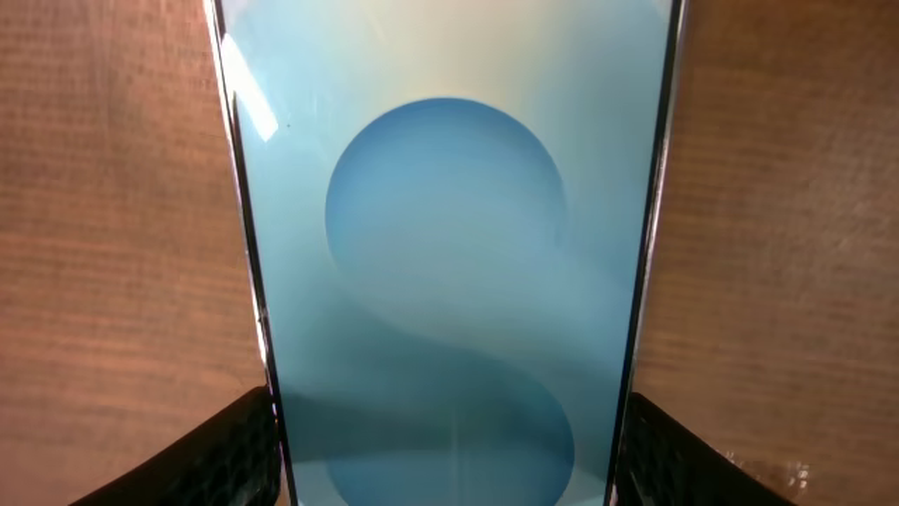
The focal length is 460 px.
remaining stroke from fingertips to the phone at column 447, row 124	0.007 meters
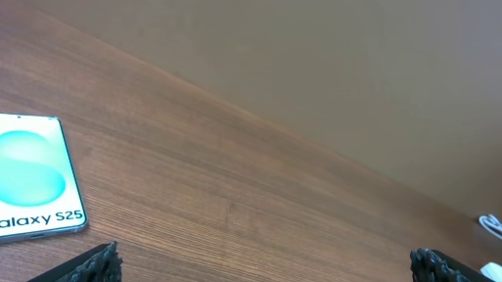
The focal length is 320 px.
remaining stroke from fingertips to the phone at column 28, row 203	0.135 meters
